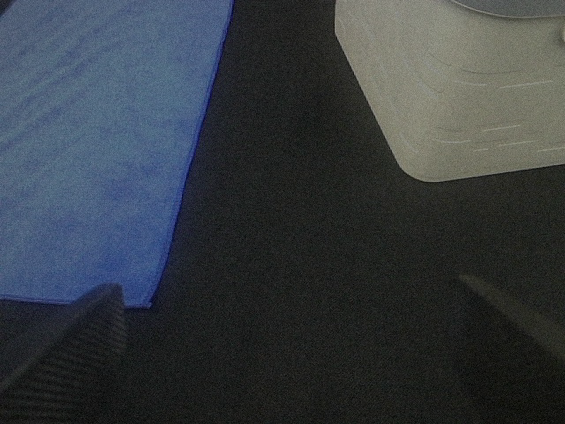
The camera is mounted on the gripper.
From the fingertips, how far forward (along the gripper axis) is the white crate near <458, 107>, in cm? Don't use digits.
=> twenty-five centimetres
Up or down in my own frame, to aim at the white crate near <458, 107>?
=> up
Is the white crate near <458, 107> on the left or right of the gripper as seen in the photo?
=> right
